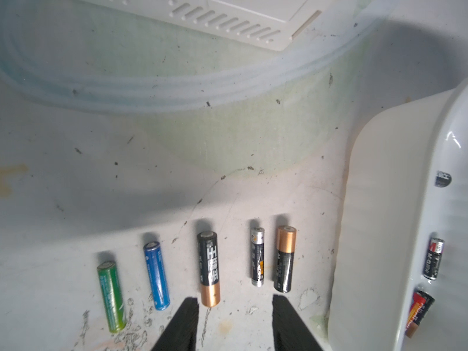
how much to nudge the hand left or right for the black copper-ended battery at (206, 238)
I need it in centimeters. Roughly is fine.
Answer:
For the black copper-ended battery at (206, 238): 2 cm left.
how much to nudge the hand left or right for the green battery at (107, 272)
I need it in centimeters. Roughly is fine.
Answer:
For the green battery at (107, 272): 8 cm left.
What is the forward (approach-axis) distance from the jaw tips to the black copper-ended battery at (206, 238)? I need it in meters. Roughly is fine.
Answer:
Approximately 0.04 m.
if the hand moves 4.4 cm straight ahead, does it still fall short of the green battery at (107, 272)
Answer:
Nope
